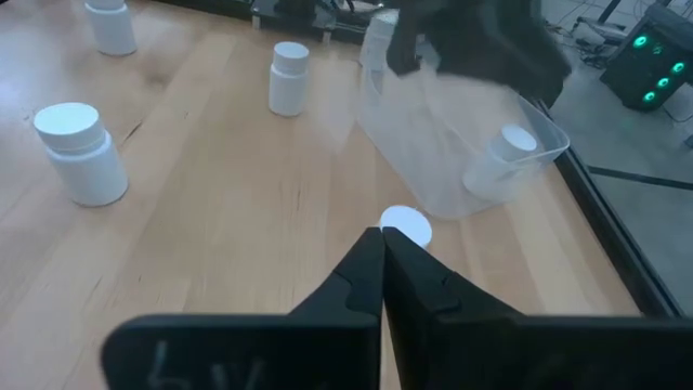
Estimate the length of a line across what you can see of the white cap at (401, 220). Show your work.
Actual size: about 3.4 cm
Edges: (383, 212), (431, 234)
Apparent size = sqrt((431 - 383)^2 + (234 - 212)^2) = 53 px
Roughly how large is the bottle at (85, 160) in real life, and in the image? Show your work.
Actual size: about 7.6 cm
Edges: (60, 104), (105, 204)
Apparent size = sqrt((105 - 60)^2 + (204 - 104)^2) = 110 px
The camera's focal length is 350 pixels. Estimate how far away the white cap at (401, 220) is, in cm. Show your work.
Depth = focal length * actual size / apparent size = 350 * 3.4 / 53 = 22.5 cm
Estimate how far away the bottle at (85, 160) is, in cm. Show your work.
Depth = focal length * actual size / apparent size = 350 * 7.6 / 110 = 24.2 cm
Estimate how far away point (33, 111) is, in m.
0.32
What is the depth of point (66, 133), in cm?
22.2
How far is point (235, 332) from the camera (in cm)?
3.4
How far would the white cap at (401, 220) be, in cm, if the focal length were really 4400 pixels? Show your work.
Depth = focal length * actual size / apparent size = 4400 * 3.4 / 53 = 282.3 cm
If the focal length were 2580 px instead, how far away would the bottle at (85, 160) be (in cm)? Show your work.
Depth = focal length * actual size / apparent size = 2580 * 7.6 / 110 = 178.3 cm
